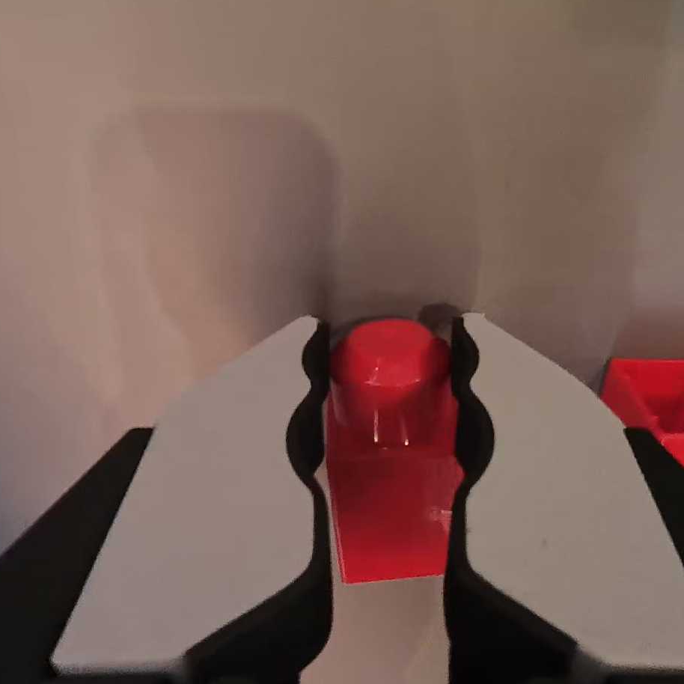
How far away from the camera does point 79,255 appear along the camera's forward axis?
13.9 cm

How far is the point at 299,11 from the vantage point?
0.371 ft

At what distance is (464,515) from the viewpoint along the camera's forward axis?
7.7 cm

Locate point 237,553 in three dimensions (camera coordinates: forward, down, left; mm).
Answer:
(74, 26, 12)

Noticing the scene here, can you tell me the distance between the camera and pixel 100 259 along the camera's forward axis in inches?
5.47

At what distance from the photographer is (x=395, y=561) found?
0.139 m

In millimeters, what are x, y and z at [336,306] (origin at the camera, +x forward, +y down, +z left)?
(144, -8, 1)

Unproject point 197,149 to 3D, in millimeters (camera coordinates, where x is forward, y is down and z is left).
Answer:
(126, -38, 28)

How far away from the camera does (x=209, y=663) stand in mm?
63

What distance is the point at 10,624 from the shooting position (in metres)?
0.068

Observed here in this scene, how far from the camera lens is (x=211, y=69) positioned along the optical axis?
0.119 meters

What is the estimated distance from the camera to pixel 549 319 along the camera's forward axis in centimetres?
14.5
